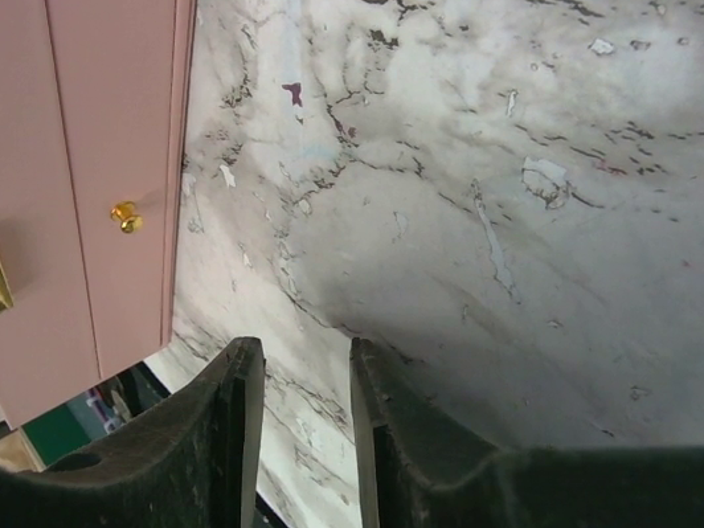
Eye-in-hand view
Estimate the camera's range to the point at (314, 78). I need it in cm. Approximately 12.2 centimeters
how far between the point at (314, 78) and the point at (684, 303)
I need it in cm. Approximately 8.1 centimeters
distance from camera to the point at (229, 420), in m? Approximately 0.097 meters
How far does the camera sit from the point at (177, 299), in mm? Approximately 246 millimeters
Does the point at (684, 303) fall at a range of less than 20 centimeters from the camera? Yes
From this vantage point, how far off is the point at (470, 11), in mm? Approximately 89 millimeters
